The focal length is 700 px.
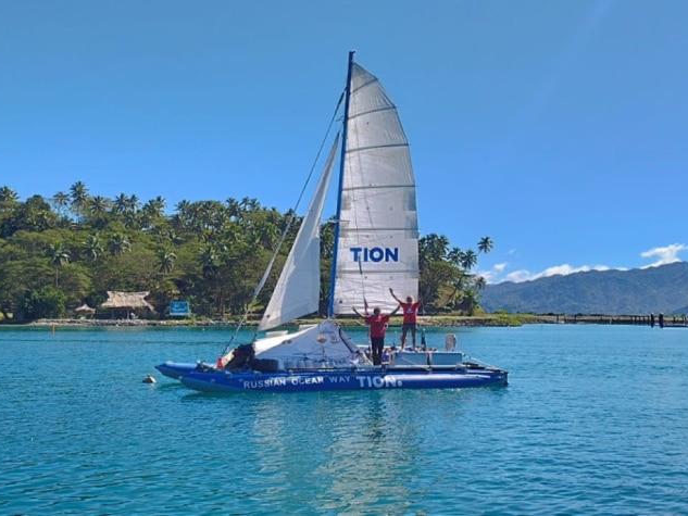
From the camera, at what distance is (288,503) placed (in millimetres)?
13653

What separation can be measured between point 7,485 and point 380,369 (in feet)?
53.7

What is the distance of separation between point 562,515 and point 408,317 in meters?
17.1

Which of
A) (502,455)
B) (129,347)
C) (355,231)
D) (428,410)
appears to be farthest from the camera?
(129,347)

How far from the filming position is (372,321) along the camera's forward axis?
28672 millimetres

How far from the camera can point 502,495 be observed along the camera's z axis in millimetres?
14267

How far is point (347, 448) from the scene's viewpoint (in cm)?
1864

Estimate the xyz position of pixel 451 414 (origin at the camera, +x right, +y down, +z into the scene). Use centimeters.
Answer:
(369, 536, 2392)

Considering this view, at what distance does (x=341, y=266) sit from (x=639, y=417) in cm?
1261

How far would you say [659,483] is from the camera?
599 inches

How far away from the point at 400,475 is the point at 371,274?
1415cm

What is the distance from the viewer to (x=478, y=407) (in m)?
25.3

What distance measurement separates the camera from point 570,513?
13124 millimetres

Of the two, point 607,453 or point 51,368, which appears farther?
point 51,368

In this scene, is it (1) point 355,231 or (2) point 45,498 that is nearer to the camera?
(2) point 45,498

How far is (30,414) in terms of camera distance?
23526 mm

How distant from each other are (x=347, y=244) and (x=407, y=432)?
10.3 meters

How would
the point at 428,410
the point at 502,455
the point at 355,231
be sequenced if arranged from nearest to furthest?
the point at 502,455
the point at 428,410
the point at 355,231

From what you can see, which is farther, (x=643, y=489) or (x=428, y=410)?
(x=428, y=410)

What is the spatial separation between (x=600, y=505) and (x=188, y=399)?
17330mm

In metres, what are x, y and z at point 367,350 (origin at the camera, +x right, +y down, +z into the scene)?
(1.05, 4.03, 30.56)

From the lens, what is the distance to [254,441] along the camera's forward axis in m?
19.2

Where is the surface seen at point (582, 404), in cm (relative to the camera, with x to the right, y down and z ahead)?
(925, 570, 2705)
